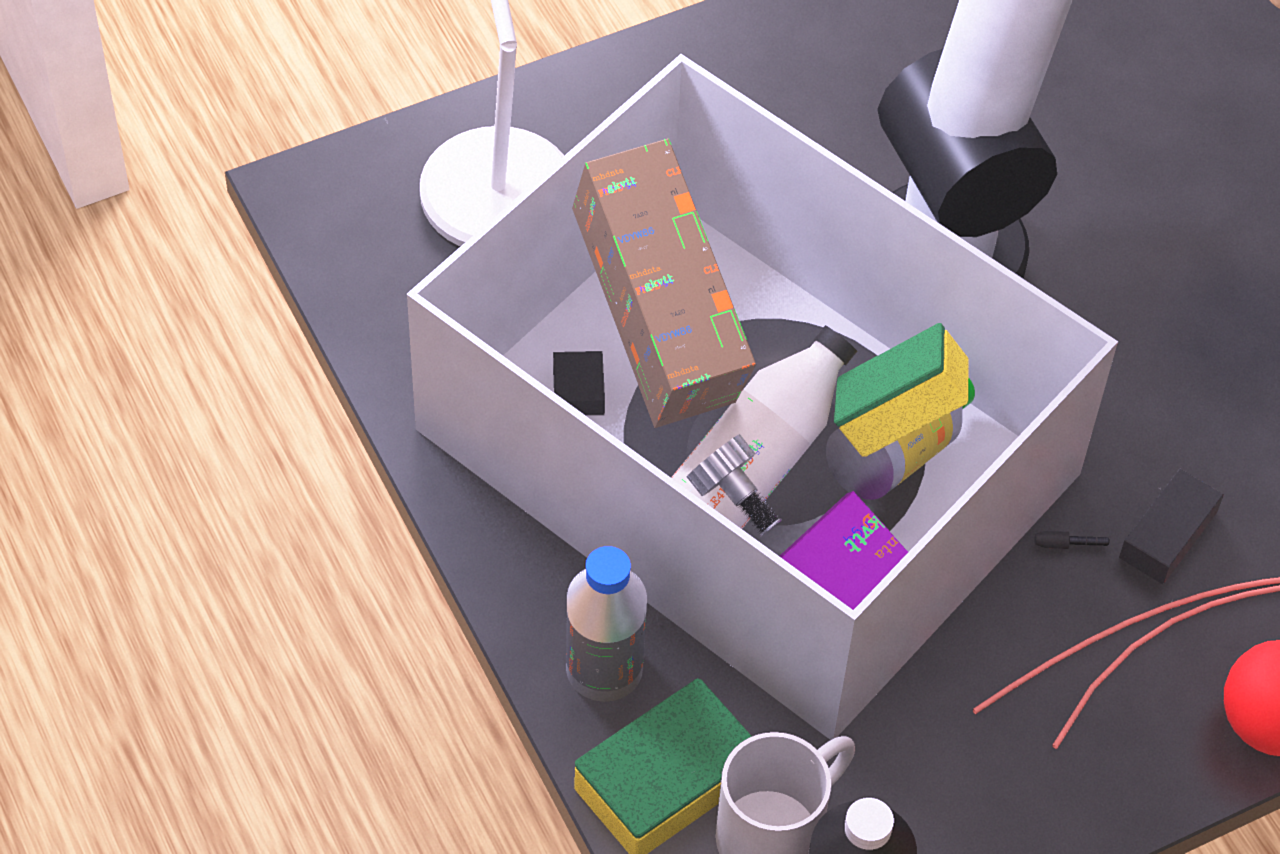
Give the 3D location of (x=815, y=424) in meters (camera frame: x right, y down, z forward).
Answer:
(0.124, -0.002, 2.028)

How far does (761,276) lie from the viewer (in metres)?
2.237

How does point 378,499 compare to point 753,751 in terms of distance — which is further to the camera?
point 378,499

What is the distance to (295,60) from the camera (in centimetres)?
339.0

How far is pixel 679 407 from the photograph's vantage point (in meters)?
1.992

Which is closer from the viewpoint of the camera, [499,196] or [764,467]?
[764,467]

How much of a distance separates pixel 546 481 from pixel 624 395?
14.3cm

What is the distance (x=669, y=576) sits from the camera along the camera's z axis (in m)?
2.018

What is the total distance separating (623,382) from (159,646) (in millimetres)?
939

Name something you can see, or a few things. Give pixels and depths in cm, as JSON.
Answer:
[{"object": "bottle", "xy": [774, 419], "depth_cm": 201.6}, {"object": "bolt", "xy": [734, 481], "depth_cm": 198.1}]

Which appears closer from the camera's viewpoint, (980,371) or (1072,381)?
(1072,381)

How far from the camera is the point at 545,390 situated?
196.7cm

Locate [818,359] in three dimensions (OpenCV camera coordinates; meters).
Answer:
(0.127, -0.048, 2.034)

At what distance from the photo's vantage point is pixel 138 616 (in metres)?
2.959

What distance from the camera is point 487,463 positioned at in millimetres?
2103

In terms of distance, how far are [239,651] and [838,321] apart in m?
0.971

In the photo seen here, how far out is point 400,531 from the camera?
9.928ft

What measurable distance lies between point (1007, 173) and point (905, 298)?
0.127 m
